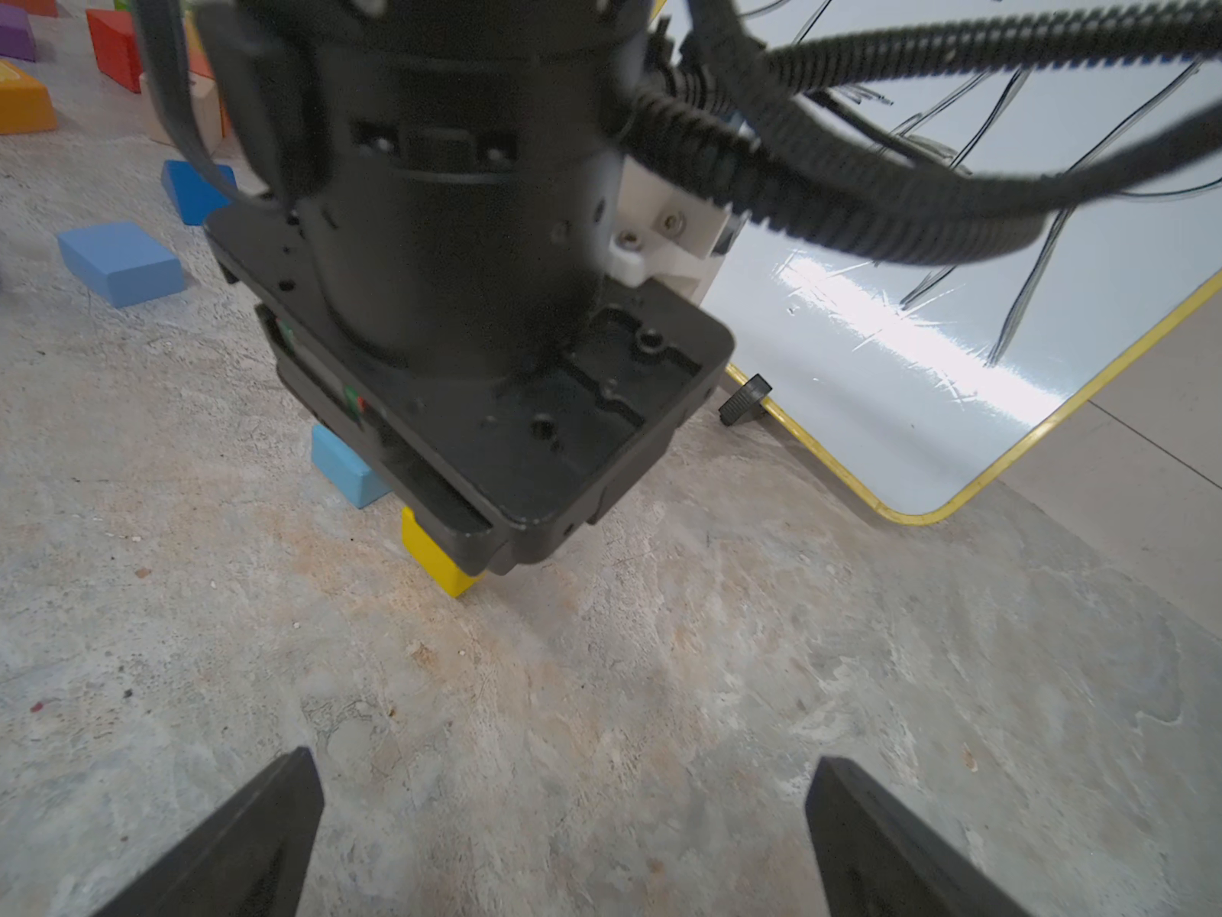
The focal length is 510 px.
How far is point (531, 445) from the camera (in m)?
0.090
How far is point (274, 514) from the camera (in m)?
0.186
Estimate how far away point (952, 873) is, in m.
0.066
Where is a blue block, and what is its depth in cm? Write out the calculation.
Position in the image: (117, 259)
Edges: (112, 223), (132, 304)
Size in the image = √((132 − 112)² + (304 − 223)²) = 83 px
Real size ≈ 3.7 cm
Depth = focal length × real size ÷ size in the image = 510 × 3.7 ÷ 83 = 22.7 cm
